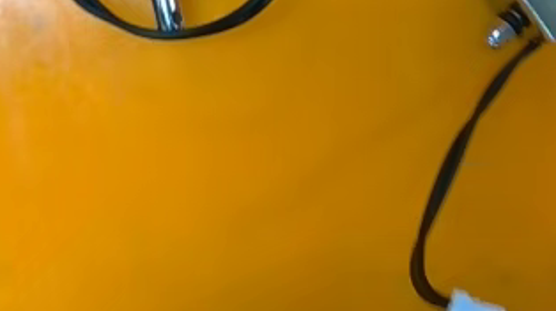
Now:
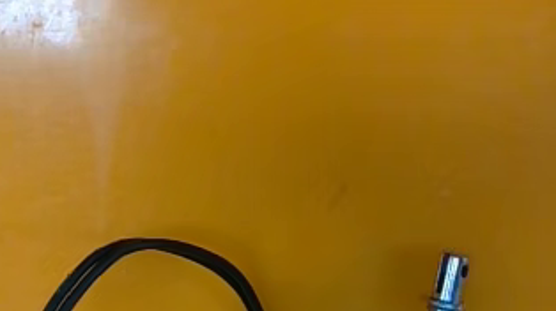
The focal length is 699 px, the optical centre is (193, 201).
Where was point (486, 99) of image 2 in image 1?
out of view
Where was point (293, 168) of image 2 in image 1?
out of view
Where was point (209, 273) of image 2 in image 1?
out of view
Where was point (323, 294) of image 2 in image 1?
out of view
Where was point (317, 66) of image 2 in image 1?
out of view
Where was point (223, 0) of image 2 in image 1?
out of view
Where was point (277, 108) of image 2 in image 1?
out of view
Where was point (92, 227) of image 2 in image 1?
out of view
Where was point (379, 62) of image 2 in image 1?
out of view
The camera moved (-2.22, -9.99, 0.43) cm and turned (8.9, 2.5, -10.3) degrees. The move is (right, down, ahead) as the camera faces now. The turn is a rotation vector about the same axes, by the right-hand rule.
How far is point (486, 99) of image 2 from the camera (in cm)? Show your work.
Match in image 1: out of view, so can't triangulate
Depth ~ 13.2 cm
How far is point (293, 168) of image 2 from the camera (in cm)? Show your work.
Match in image 1: out of view, so can't triangulate
Depth ~ 13.2 cm
